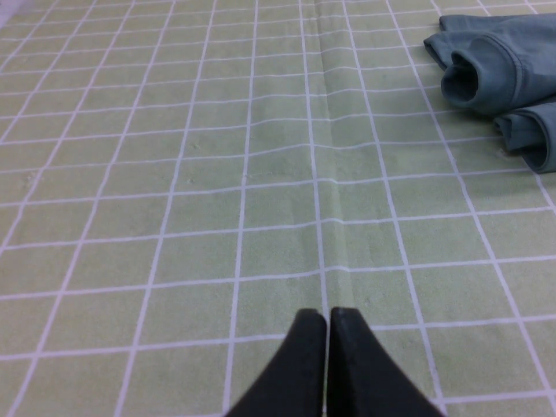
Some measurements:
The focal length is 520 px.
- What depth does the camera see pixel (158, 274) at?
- Around 0.302 meters.
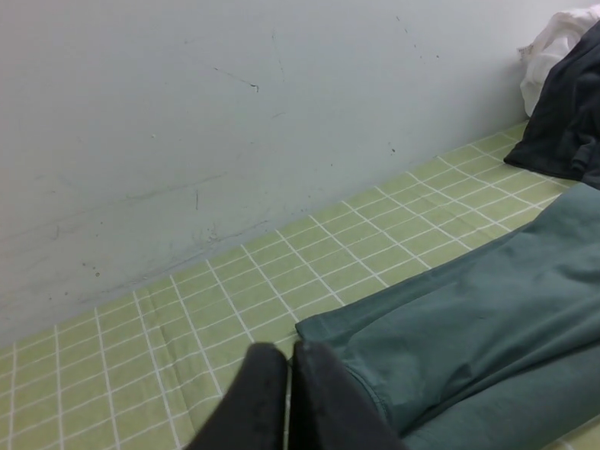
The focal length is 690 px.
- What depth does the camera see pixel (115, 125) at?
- Around 0.751 meters.
